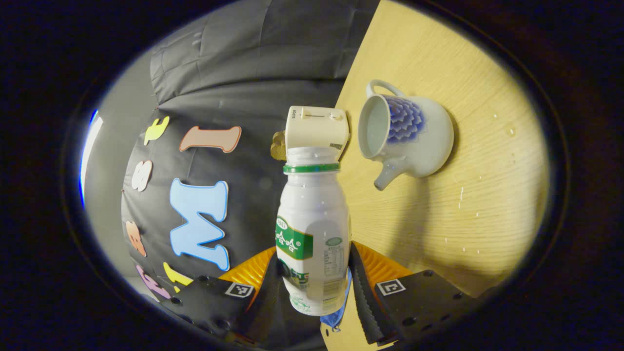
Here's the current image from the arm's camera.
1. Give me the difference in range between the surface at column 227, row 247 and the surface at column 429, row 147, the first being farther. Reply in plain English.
Taking the surface at column 429, row 147 as the reference, the surface at column 227, row 247 is farther away by 0.319 m.
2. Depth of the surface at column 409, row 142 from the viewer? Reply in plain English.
The range from the camera to the surface at column 409, row 142 is 0.118 m.
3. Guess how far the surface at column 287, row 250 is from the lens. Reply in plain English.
The surface at column 287, row 250 appears at a camera distance of 0.096 m.
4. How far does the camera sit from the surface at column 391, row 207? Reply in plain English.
The camera sees the surface at column 391, row 207 at a depth of 0.227 m.
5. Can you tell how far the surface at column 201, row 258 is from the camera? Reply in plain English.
The depth of the surface at column 201, row 258 is 0.393 m.
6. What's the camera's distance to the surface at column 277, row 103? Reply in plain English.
The surface at column 277, row 103 sits 0.641 m from the camera.
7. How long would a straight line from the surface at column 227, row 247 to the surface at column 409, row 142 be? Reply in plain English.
From the surface at column 227, row 247 to the surface at column 409, row 142 it is 0.587 m.
